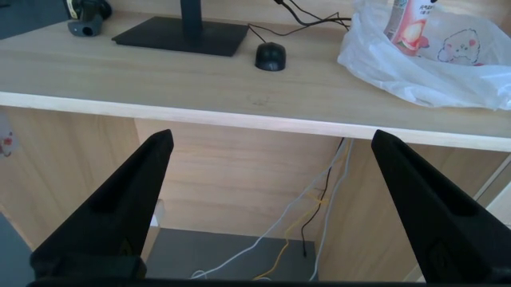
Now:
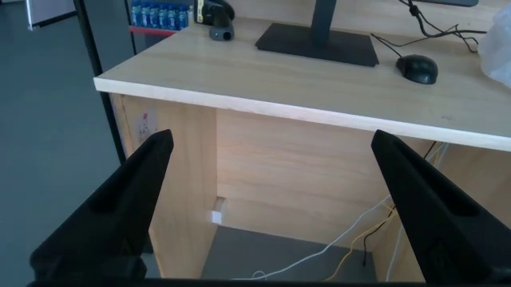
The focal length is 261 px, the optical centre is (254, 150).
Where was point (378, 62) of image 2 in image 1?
[236, 52]
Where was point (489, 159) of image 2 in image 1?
hidden
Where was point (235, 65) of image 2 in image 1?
[68, 61]
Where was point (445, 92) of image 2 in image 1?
[283, 77]
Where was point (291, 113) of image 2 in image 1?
[85, 107]
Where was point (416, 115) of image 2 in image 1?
[220, 102]
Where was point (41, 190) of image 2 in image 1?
out of view
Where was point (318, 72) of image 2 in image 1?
[160, 64]
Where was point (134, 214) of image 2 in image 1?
on the gripper
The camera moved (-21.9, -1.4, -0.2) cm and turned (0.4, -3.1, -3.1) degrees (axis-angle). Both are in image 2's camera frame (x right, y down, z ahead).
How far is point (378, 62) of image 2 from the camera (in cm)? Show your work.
In image 1: (236, 52)
Lens distortion: small
Corrected for the turn = (236, 52) rotated by (-0.4, 3.1, 3.1) degrees = (255, 54)
Shift in x = 255 − 378 = -123 px
Pixels from centre = 255 − 254 = 1 px
Depth = (focal length × move right − pixels from centre × move ahead) / shift = (261 × (-21.9) − 1 × (-0.2)) / (-123) = (-5715.9 − (-0.2)) / (-123) = -5715.7 / (-123) = 46.5 cm
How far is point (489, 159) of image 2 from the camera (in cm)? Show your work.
In image 1: hidden, so can't triangulate
Depth by eye ≈ 62.9 cm
